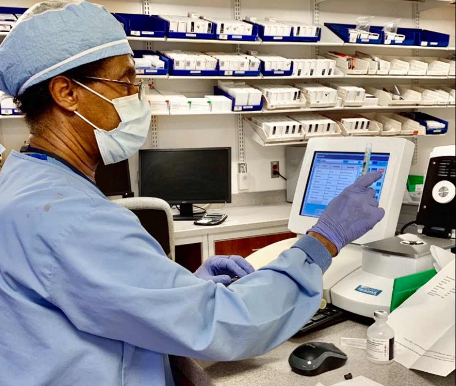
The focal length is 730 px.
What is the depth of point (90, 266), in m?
1.24
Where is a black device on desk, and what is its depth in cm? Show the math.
Location: (186, 177)
Edge pixels: (139, 175), (230, 179)
Apparent span = sqrt((230 - 139)^2 + (179 - 175)^2) = 91 px
Physical span: about 38.7 cm
Distance from the camera = focal length * physical span / apparent span = 730 * 38.7 / 91 = 310.5 cm
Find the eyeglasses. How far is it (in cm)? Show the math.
Location: (128, 84)
Edge pixels: (82, 76), (145, 89)
Apparent span = sqrt((145 - 82)^2 + (89 - 76)^2) = 64 px
Physical span: about 13.9 cm
Distance from the camera = focal length * physical span / apparent span = 730 * 13.9 / 64 = 158.5 cm
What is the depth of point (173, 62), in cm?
291.8
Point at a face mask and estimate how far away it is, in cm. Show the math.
Location: (125, 129)
Edge pixels: (108, 164), (134, 94)
Apparent span = sqrt((134 - 108)^2 + (164 - 94)^2) = 75 px
Physical span: about 15.9 cm
Distance from the camera = focal length * physical span / apparent span = 730 * 15.9 / 75 = 154.8 cm
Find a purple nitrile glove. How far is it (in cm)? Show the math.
Location: (350, 212)
Edge pixels: (328, 239), (380, 173)
Apparent span = sqrt((380 - 328)^2 + (239 - 173)^2) = 84 px
Physical span: about 16.8 cm
Distance from the camera = focal length * physical span / apparent span = 730 * 16.8 / 84 = 146.0 cm
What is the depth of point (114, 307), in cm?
123.8
